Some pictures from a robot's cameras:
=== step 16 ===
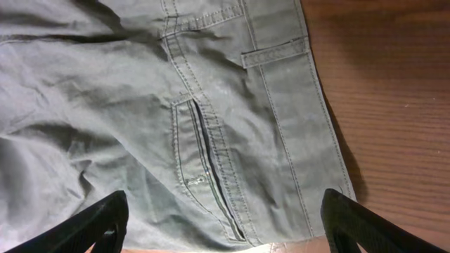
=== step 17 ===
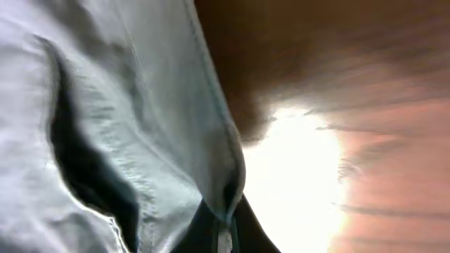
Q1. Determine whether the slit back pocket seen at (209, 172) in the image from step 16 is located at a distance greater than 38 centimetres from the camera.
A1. no

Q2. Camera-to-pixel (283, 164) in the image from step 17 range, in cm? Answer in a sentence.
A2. The camera sees pixel (283, 164) in the image from step 17 at a depth of 12.9 centimetres.

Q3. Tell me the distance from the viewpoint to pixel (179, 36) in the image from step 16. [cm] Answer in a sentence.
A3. The estimated depth of pixel (179, 36) in the image from step 16 from the camera is 19.1 centimetres.

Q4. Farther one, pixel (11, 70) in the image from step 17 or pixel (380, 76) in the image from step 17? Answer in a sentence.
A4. As for pixel (11, 70) in the image from step 17 and pixel (380, 76) in the image from step 17, the farther away is pixel (11, 70) in the image from step 17.

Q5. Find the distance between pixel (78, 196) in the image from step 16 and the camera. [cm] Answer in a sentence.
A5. Seen from the camera, pixel (78, 196) in the image from step 16 lies at a depth of 26.2 centimetres.

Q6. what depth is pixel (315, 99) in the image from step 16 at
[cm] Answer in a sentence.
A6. The z-distance from the camera to pixel (315, 99) in the image from step 16 is 17.5 centimetres.

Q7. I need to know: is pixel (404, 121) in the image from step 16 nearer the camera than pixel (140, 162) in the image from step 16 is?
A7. yes

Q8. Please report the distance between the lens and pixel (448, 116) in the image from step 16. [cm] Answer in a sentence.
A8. The estimated depth of pixel (448, 116) in the image from step 16 from the camera is 15.5 centimetres.

